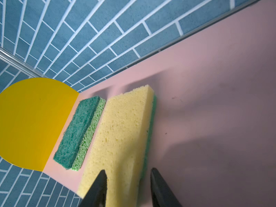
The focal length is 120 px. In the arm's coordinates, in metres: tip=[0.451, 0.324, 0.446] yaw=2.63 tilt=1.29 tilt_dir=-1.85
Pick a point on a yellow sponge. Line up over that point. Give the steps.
Yellow sponge: pixel (120, 129)
Going straight down, the gripper lands at: (126, 174)
Error right in the picture ≈ -0.007 m
Error up in the picture ≈ 0.042 m
Picture right, in the arm's axes = (cos(yaw), sin(yaw)) = (cos(2.63), sin(2.63)) = (-0.872, 0.490)
Picture up, in the arm's axes = (-sin(yaw), cos(yaw)) = (-0.490, -0.872)
Move = error right × picture right + error up × picture up = -0.007 × (-0.872, 0.490) + 0.042 × (-0.490, -0.872) = (-0.014, -0.040) m
Goal = tip + move = (0.451, 0.324) + (-0.014, -0.040) = (0.437, 0.284) m
Distance to move = √((-0.014)² + (-0.040)²) = 0.042 m
Lined up already (within 0.02 m)? 0.042 ≥ 0.02, so no
